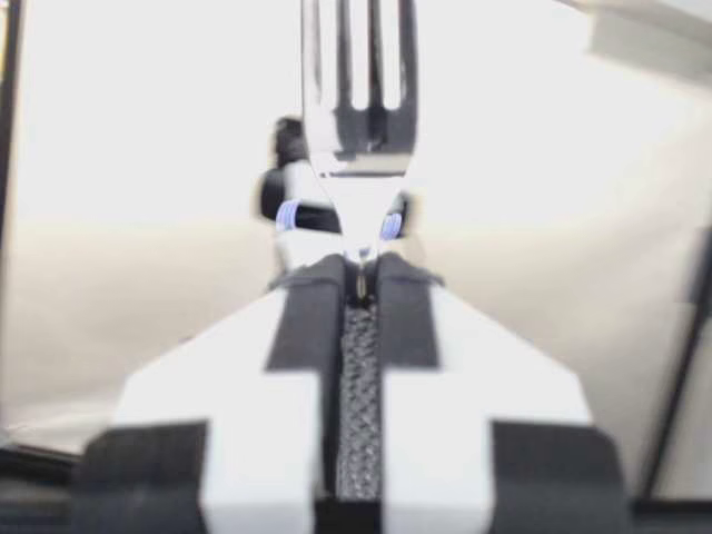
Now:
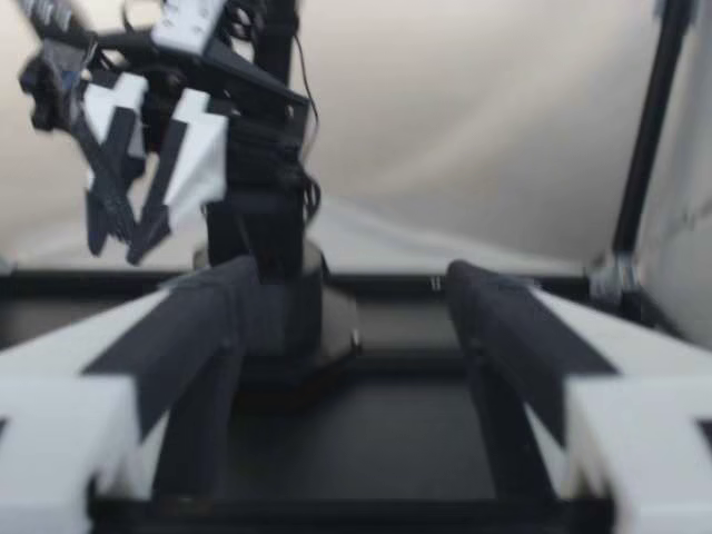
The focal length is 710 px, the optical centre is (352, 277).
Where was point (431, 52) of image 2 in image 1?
[469, 296]
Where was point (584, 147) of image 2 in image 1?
[608, 410]
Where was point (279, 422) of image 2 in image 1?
out of view
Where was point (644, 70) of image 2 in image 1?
[675, 348]
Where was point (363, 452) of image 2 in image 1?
out of view
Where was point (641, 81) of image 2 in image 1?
[670, 358]
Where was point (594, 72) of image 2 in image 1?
[625, 341]
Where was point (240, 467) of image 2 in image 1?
out of view
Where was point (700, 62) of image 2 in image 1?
out of view
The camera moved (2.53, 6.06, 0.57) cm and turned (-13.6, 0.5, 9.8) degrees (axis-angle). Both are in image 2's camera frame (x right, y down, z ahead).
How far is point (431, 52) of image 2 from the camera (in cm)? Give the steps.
Same point in image 1: (469, 296)
Lens distortion: small
Without the rotation = (469, 296) rotated by (13.6, -0.5, -9.8) degrees = (452, 106)
Shift in y = 106 - 52 = 54 px
Pixels from centre = 106 - 277 = -171 px
Depth = (focal length * move down - pixels from centre * move ahead) / shift = (710 * 6.06 - (-171) * 0.57) / 54 = (4302.6 - (-97.47)) / 54 = 4400.07 / 54 = 81.5 cm
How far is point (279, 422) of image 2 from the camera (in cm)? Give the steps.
Same point in image 1: out of view, so can't triangulate
Depth: about 58.8 cm
